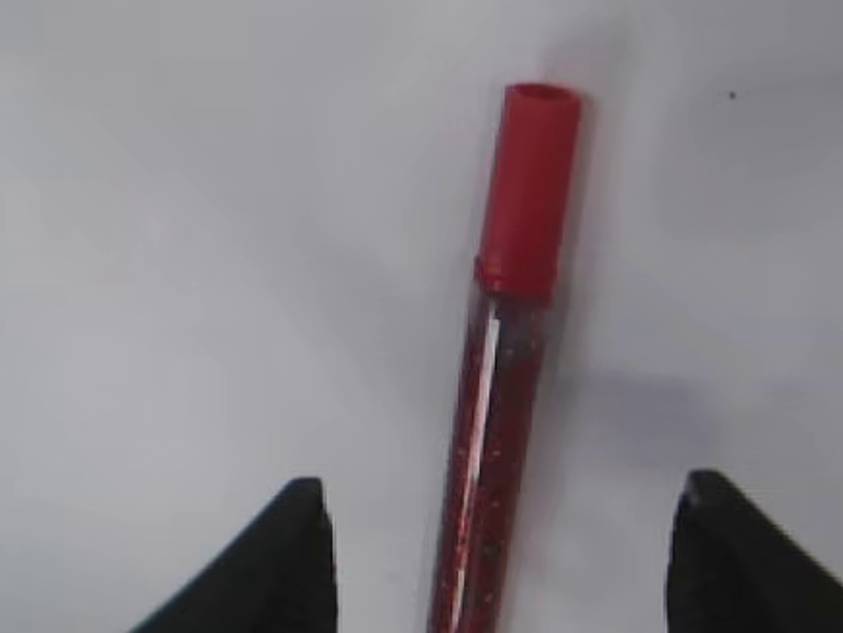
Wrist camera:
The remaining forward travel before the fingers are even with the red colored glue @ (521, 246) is 4cm.
